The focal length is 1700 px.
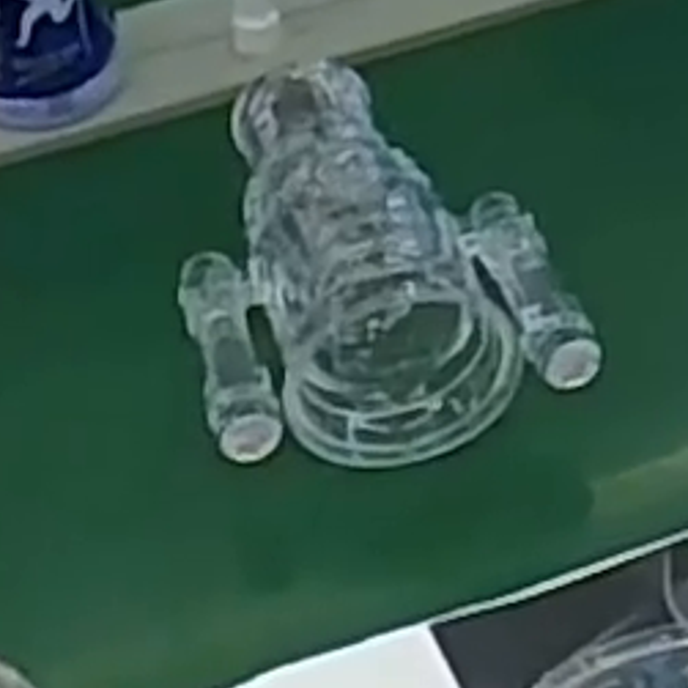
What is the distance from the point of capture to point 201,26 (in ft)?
2.536

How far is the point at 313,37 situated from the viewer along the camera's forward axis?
2.519 feet

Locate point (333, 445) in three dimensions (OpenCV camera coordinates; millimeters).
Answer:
(-4, 34, 559)

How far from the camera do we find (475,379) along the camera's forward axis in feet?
1.903

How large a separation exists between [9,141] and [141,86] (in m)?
0.062

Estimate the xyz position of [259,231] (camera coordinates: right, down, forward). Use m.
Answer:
(-0.031, -0.041, 0.623)

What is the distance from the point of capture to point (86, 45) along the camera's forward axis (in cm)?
71.5

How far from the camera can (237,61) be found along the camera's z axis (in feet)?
2.490

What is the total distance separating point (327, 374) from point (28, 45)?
0.221m

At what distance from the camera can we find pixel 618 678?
45.4 cm

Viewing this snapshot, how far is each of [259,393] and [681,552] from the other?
0.478ft

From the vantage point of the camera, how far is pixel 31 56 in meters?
0.706

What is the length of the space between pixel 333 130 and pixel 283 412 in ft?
0.456

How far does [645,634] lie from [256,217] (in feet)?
0.791

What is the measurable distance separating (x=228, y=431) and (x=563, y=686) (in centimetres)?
14.6

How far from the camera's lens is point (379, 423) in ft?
1.873

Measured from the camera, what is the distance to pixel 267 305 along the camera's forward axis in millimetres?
600

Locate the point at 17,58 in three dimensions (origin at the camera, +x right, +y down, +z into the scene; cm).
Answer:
(-13.4, -11.7, 70.7)
